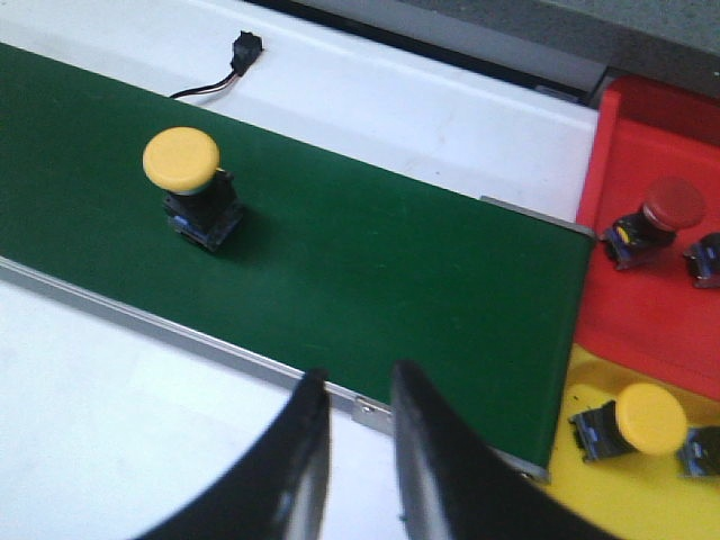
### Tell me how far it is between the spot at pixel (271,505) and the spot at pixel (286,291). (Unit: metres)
0.269 metres

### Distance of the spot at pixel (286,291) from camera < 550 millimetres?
yes

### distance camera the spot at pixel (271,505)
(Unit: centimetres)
6.7 centimetres

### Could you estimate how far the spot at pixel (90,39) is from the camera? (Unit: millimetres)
506 millimetres

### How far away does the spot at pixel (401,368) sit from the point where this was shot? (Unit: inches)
4.2 inches

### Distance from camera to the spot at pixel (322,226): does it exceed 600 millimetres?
no

